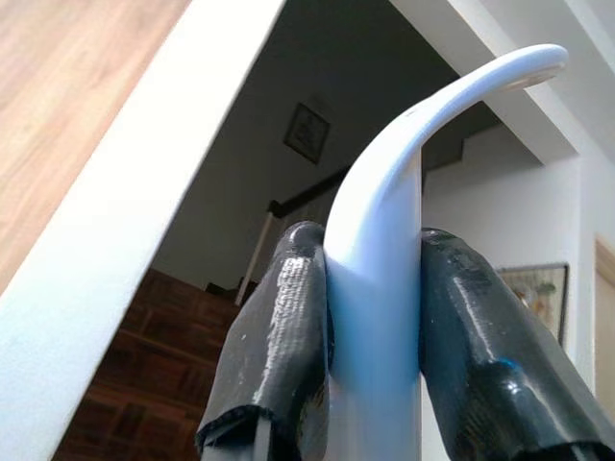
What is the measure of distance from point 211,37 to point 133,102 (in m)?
0.226

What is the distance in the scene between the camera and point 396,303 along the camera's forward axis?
77mm

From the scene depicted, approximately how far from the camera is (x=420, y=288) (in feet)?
0.259

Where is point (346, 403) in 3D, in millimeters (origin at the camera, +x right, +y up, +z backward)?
(8, -37, -80)

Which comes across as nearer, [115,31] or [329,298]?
[329,298]

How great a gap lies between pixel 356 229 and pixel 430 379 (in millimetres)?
32

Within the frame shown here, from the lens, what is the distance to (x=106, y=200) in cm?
62.4

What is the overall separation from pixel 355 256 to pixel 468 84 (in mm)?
40

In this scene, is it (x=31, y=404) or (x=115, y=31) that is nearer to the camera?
(x=31, y=404)

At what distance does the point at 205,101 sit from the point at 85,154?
0.238 meters

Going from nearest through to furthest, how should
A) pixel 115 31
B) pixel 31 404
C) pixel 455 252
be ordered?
1. pixel 455 252
2. pixel 31 404
3. pixel 115 31

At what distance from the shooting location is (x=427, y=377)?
76 millimetres

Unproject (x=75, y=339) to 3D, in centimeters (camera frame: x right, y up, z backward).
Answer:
(-32.6, -16.0, -54.5)

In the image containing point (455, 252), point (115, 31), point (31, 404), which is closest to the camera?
point (455, 252)

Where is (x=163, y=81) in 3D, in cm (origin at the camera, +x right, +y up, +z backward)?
(-27.5, 27.4, -74.0)

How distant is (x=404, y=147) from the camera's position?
0.076 metres

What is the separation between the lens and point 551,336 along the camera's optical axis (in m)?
0.061

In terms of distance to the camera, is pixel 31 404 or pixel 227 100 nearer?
pixel 31 404

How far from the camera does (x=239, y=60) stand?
2.700ft

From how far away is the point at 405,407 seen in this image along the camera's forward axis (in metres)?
0.081

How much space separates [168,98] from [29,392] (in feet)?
1.697

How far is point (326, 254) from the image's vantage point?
0.079 metres

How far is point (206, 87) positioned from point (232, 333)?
78.9cm
